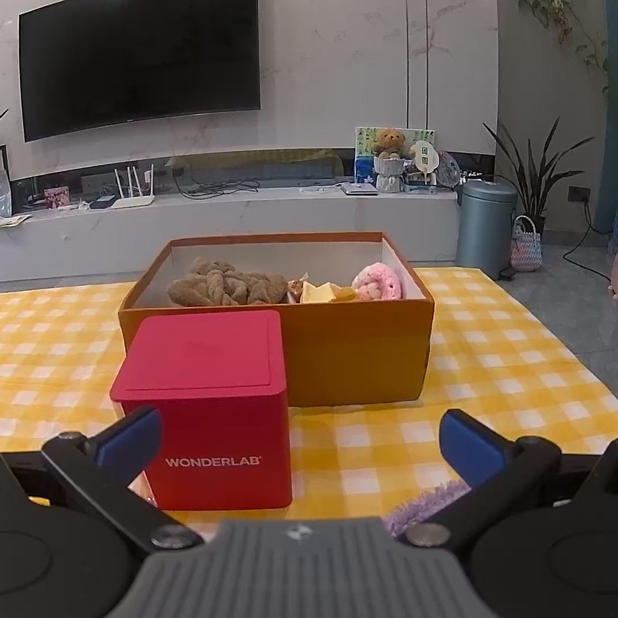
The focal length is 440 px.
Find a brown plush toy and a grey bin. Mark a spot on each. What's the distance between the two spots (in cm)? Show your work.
Brown plush toy: at (226, 283), depth ≈ 46.9 cm
Grey bin: at (486, 229), depth ≈ 168.2 cm
Offset across the image ≈ 89.9 cm
Depth offset = 168.2 - 46.9 = 121.3 cm
Distance = √(offset across the image² + depth offset²) = √(89.9² + 121.3²) = 151.0 cm
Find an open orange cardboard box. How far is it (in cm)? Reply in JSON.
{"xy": [356, 358], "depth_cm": 41.0}
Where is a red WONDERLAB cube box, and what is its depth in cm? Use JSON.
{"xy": [217, 410], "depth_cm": 27.0}
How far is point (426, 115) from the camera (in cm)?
190.2
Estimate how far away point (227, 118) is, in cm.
187.6
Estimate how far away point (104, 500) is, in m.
0.065
